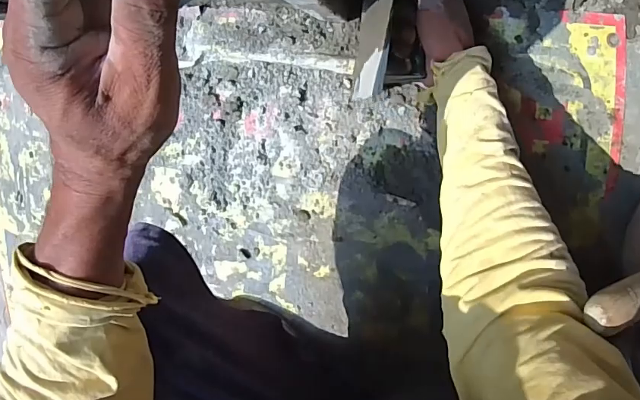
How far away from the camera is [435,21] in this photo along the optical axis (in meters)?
0.405

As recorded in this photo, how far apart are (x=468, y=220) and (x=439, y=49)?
16.2cm

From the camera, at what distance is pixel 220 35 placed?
563mm

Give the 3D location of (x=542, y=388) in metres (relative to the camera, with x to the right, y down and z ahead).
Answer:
(0.132, 0.117, 0.242)

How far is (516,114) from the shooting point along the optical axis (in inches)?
19.67

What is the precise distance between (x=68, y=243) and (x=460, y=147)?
1.033 ft

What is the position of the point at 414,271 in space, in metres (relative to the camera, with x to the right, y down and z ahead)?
(0.120, 0.091, 0.581)

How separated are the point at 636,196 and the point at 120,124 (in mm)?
558

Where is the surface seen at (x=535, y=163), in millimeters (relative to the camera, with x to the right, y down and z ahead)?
(256, -39, 512)

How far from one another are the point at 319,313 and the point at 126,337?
16.58 inches

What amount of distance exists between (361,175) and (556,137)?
243 mm

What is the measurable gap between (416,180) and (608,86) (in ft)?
0.864

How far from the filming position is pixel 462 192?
0.376 meters

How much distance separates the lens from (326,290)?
0.625m

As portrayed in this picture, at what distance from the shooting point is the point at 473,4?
484 millimetres

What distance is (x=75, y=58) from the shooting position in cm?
14.6

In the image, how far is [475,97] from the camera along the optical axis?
392mm

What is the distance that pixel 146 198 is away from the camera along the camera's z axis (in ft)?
2.239
